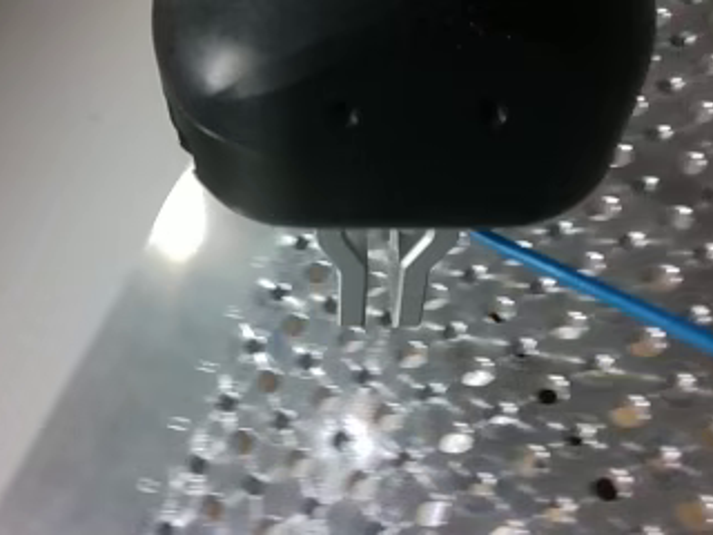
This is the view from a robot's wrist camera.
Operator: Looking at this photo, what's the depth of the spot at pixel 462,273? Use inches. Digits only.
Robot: 8.3
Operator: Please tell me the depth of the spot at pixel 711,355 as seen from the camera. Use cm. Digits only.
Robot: 18.0
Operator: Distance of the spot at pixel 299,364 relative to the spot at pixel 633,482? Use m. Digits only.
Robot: 0.097
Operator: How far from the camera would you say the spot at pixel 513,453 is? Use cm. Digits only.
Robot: 18.0
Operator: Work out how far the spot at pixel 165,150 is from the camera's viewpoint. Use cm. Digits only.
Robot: 27.5
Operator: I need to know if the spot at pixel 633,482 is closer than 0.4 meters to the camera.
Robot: Yes.
